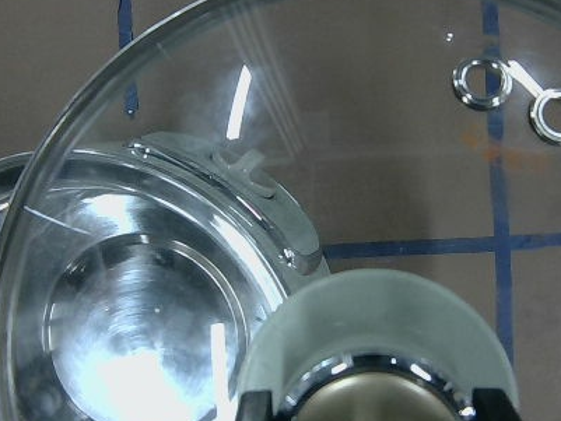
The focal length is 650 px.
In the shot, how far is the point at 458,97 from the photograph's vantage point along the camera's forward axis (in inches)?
16.03

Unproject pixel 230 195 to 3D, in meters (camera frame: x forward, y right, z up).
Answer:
(0.271, -0.021, 0.006)

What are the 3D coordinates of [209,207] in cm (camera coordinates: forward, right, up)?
(26.8, -2.9, 0.1)

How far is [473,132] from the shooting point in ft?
1.34

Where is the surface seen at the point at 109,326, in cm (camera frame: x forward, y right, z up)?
(28.1, -7.2, -4.9)

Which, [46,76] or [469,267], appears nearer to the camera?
[469,267]

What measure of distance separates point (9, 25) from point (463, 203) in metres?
0.33

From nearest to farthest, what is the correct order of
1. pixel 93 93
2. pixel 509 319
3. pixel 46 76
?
pixel 93 93, pixel 509 319, pixel 46 76

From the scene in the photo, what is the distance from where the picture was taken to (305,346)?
149 millimetres

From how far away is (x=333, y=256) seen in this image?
0.43 meters

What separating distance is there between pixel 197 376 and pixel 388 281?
0.600 feet

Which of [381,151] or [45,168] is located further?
[381,151]

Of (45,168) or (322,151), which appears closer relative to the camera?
(45,168)

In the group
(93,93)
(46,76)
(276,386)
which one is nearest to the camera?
(276,386)

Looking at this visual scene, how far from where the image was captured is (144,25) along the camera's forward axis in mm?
439

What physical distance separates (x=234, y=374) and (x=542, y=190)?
0.23 m

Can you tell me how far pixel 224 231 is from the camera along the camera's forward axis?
0.28 meters

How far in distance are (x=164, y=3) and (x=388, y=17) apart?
0.15 m

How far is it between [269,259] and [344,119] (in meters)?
0.16

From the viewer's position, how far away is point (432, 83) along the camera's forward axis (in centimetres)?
40.9

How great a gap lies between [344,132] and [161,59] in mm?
236

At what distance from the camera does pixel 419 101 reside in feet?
1.35

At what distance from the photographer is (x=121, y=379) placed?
0.29m
